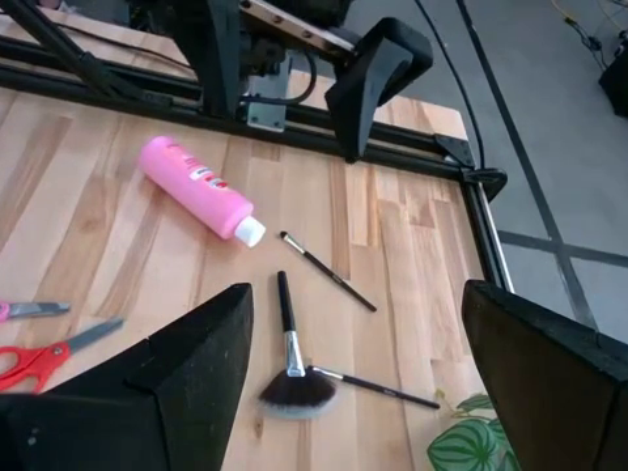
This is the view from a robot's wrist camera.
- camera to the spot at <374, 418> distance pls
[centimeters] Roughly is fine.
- 41 centimeters
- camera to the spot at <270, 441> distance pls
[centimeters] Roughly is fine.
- 37 centimeters
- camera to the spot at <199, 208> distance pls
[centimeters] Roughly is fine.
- 47 centimeters
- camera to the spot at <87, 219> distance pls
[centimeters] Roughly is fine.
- 45 centimeters
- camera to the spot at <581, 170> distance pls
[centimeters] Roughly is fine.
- 238 centimeters
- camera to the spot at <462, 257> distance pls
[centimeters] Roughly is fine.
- 56 centimeters
